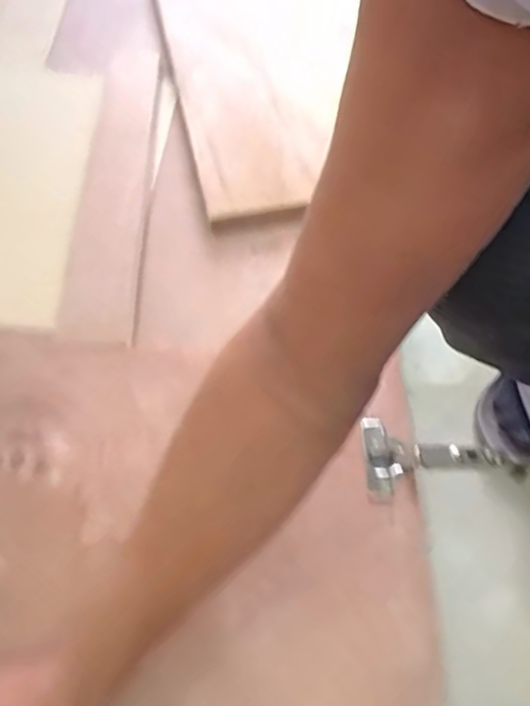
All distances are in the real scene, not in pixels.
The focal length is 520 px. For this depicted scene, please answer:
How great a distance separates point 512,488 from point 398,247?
403 mm

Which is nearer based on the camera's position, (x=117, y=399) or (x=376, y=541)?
(x=376, y=541)

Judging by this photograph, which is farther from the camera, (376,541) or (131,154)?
(131,154)

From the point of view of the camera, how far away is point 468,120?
0.182m

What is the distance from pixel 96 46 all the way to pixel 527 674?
0.930m

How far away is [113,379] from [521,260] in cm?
33.5

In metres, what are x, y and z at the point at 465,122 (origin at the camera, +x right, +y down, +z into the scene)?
(0.071, -0.082, 0.183)

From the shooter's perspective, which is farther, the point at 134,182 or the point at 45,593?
the point at 134,182

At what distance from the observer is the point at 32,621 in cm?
33.0

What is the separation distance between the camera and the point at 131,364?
451 millimetres

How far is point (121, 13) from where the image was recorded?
855mm

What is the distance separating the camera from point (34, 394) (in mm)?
431

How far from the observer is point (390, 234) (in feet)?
0.691

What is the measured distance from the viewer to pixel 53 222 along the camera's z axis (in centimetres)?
71.5

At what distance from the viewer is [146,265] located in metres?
0.522

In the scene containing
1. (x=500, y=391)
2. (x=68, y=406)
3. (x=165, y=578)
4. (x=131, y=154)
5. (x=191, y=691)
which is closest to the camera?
(x=165, y=578)

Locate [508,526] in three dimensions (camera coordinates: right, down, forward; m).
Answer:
(0.238, 0.169, 0.504)

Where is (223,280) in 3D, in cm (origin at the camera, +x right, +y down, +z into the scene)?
(-4.2, -7.4, 52.4)

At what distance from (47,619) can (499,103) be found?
372 mm

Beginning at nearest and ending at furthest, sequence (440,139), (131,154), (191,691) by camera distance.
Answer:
(440,139) < (191,691) < (131,154)

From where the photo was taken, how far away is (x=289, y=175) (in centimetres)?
56.3

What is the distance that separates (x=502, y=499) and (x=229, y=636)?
0.311 meters

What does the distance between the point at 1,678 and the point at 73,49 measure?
0.723 m
